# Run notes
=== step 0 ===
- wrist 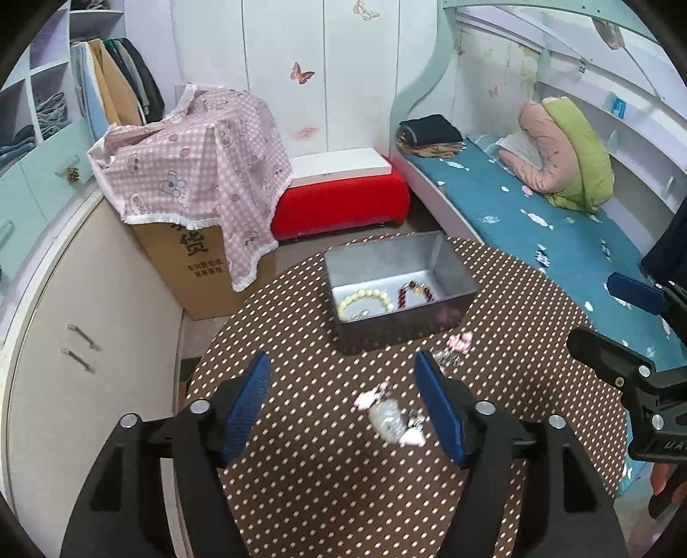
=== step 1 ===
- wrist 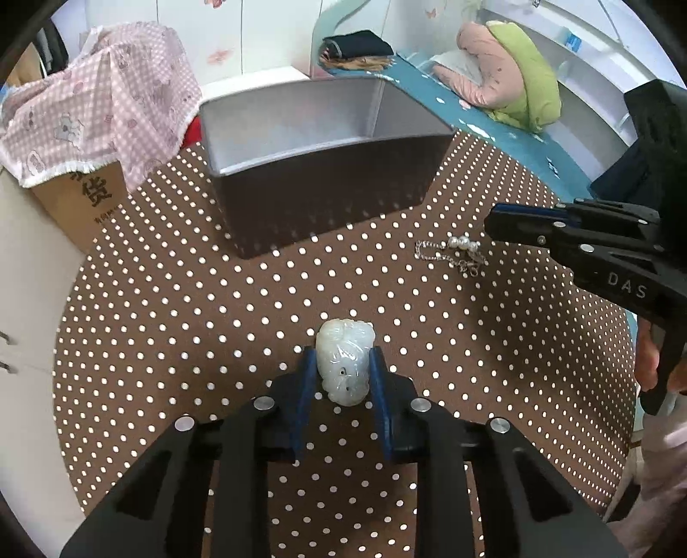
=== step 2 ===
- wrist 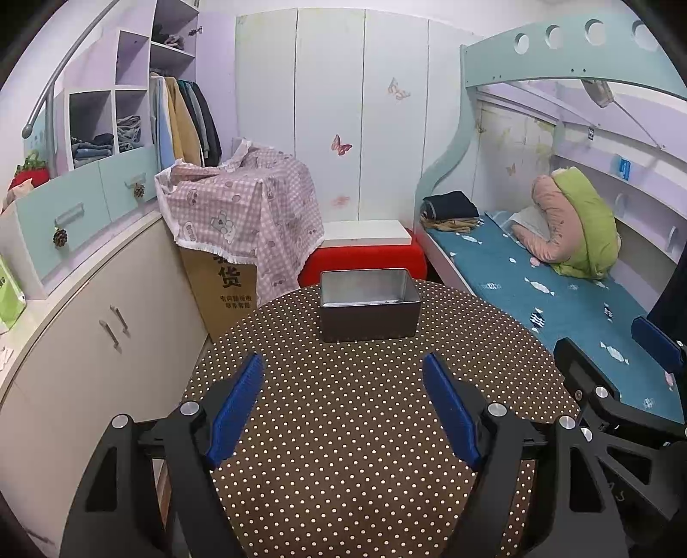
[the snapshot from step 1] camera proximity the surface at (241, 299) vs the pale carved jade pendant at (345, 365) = The pale carved jade pendant at (345, 365)
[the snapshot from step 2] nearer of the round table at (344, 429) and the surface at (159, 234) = The round table at (344, 429)
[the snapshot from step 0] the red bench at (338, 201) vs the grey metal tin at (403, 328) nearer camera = The grey metal tin
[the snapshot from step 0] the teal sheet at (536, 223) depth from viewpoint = 0.906 m
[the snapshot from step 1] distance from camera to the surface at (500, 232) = 0.140 m
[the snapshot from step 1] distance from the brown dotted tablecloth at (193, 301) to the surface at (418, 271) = 0.144 m
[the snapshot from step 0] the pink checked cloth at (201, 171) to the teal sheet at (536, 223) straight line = 1.268 m
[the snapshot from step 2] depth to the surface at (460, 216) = 1.473 m
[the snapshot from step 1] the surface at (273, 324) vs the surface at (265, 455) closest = The surface at (265, 455)
